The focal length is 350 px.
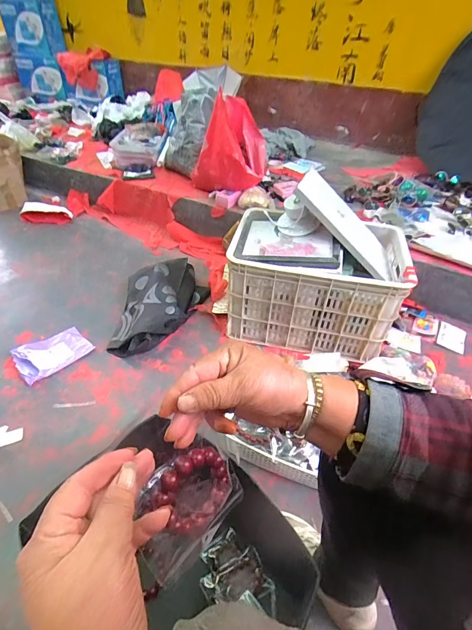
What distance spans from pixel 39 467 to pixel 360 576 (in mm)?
707

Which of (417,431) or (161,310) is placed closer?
(417,431)

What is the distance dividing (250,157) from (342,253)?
760 millimetres

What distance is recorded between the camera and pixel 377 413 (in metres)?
0.289

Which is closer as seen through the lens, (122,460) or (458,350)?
(122,460)

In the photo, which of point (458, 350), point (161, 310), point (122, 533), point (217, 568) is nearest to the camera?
point (122, 533)

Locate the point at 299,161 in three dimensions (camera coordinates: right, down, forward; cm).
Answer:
(35.0, -84.8, 196.9)

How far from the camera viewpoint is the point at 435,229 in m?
1.373

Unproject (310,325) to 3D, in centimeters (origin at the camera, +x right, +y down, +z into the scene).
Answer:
(22.5, 3.3, 105.2)

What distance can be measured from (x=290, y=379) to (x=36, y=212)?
1.893 m

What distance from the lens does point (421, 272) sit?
1.196m

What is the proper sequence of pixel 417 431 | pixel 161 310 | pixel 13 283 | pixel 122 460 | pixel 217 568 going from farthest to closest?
pixel 13 283, pixel 161 310, pixel 217 568, pixel 417 431, pixel 122 460

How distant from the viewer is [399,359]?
1.018 metres

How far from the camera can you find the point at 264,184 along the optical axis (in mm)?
1660

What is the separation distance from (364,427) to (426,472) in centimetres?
6.3

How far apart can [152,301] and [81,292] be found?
403 mm

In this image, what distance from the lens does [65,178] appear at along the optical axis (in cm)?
197.6

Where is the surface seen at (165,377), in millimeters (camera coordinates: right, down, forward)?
(-194, 174, 947)

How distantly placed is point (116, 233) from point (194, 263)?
544 mm

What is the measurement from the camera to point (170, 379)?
37.00 inches

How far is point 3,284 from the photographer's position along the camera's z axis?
1358 mm

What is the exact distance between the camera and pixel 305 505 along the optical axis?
746 millimetres

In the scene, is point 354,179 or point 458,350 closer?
point 458,350
